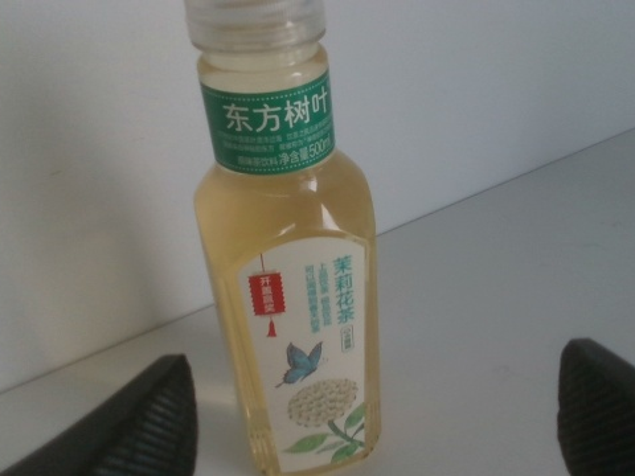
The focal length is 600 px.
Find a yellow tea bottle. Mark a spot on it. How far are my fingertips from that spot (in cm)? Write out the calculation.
Where the fingertips would meet: at (380, 393), depth ≈ 11.9 cm
Yellow tea bottle: at (285, 251), depth ≈ 20.1 cm
Ahead = object depth − fingertip depth = 20.1 − 11.9 = 8.2 cm
Right of the fingertips ≈ -2.9 cm
Down from the fingertips ≈ -2.6 cm
Total distance = √(ahead² + right² + down²) = √(8.2² + (-2.9)² + (-2.6)²) = 9.1 cm
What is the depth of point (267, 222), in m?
0.199
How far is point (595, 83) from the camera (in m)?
0.471
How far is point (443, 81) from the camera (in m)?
0.383
